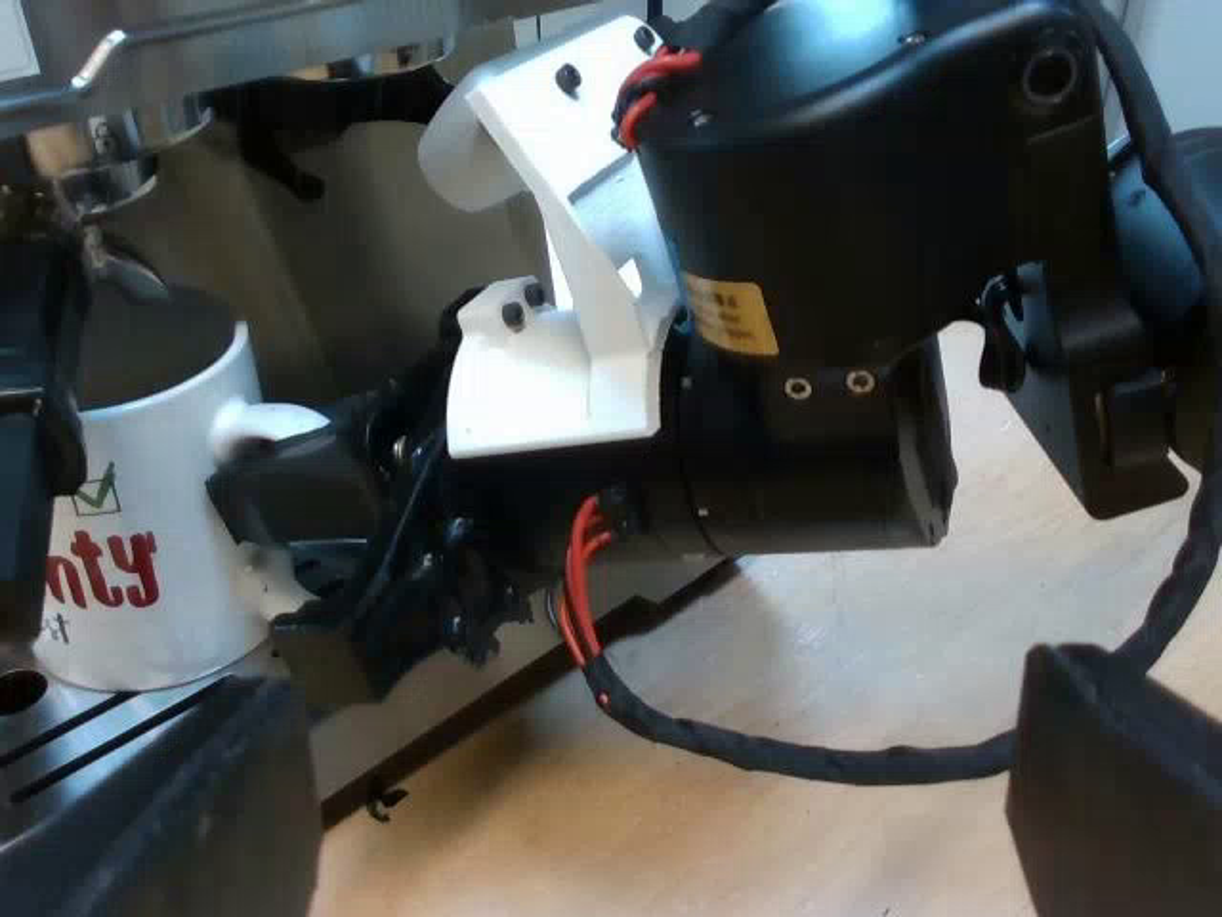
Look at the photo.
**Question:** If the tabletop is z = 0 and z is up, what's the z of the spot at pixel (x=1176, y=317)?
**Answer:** around 218 millimetres

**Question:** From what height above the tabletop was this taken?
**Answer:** around 302 millimetres

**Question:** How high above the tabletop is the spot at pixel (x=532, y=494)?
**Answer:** around 153 millimetres

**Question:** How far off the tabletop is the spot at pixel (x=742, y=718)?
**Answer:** around 0 millimetres

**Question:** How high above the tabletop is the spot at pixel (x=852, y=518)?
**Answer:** around 163 millimetres

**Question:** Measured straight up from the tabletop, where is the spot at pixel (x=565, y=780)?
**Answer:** around 0 millimetres

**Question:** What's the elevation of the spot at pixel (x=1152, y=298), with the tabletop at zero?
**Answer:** around 218 millimetres

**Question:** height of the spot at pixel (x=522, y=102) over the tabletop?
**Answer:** around 232 millimetres

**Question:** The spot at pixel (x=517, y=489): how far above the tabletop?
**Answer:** around 153 millimetres

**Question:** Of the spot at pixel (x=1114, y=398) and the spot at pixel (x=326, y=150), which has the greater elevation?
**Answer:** the spot at pixel (x=1114, y=398)

